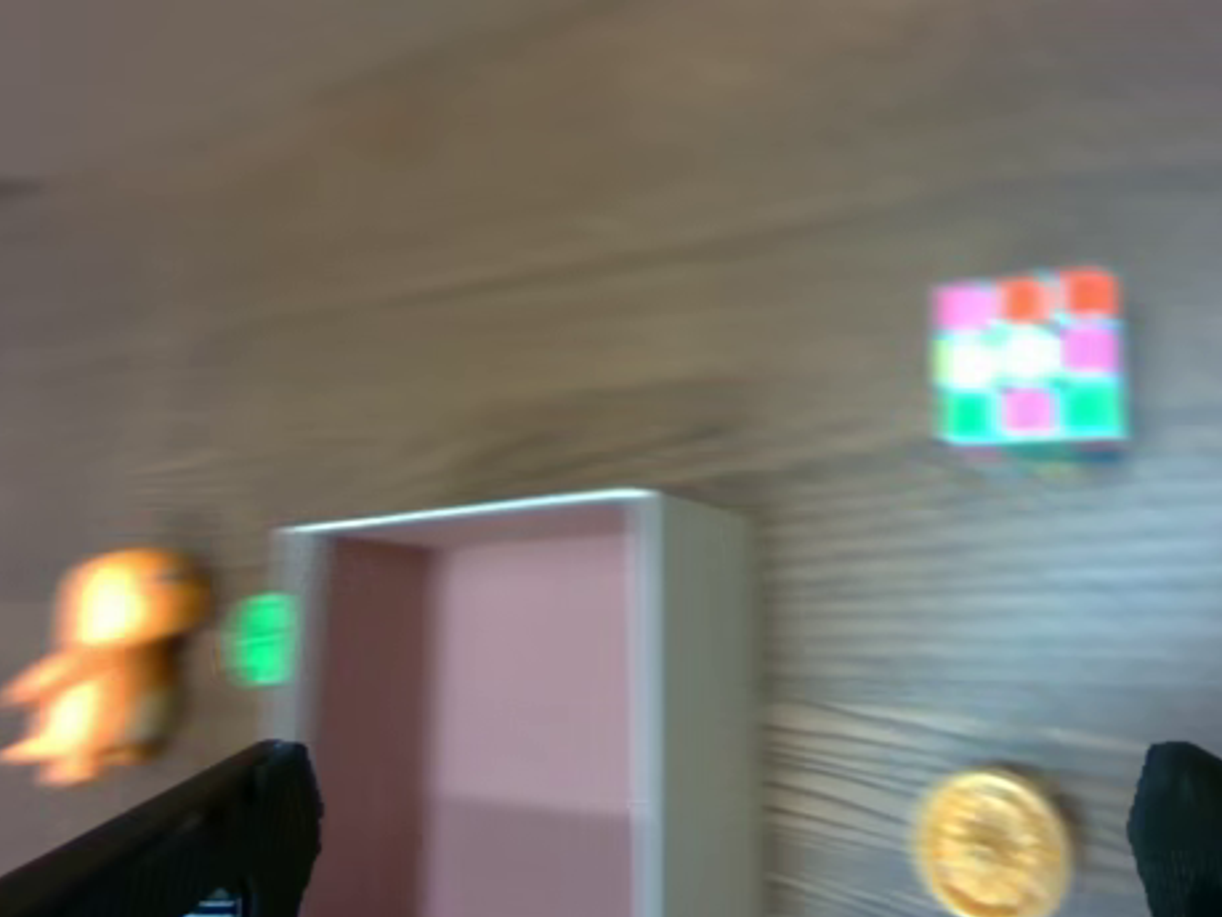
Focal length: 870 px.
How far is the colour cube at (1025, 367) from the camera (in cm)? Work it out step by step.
True size ≈ 5.9 cm
Opposite edges: (933, 373), (1121, 362)
Size in the image = √((1121 − 933)² + (373 − 362)²) = 188 px
Distance from the camera = focal length × true size ÷ size in the image = 870 × 5.9 ÷ 188 = 27.3 cm
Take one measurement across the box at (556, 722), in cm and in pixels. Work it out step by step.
True size ≈ 21.1 cm
Opposite edges: (269, 722), (755, 722)
Size in the image = 755 − 269 = 486 px
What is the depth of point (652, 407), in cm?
41.9
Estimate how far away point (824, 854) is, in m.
0.340
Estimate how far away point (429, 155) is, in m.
0.532
